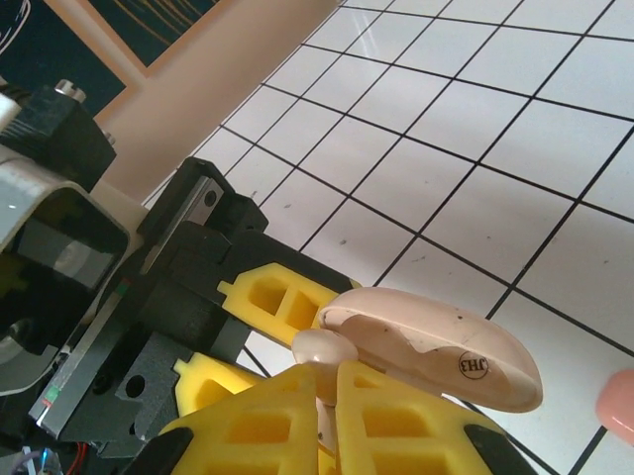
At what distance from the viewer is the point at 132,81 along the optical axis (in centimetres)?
59.9

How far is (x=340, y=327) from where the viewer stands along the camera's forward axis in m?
0.103

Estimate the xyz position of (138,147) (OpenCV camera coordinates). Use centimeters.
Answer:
(-29.6, -15.5, 64.5)

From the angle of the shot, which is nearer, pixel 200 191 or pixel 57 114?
pixel 57 114

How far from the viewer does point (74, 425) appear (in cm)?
10.8

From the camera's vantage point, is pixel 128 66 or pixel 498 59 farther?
pixel 128 66

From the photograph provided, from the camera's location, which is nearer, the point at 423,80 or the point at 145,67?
the point at 423,80

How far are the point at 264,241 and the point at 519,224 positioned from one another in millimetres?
307

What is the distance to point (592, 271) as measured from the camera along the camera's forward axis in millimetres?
309

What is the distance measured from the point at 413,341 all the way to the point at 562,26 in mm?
522

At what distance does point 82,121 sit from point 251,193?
0.446 metres

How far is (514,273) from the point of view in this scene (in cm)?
33.2

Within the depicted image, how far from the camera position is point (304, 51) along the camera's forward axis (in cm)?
65.0

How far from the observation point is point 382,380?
7.9 cm

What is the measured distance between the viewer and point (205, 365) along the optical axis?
0.107m

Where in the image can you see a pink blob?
(619, 401)

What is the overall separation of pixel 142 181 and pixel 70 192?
0.661m

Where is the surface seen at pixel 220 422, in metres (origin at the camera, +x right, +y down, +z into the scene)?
(-0.016, 0.031, 0.066)
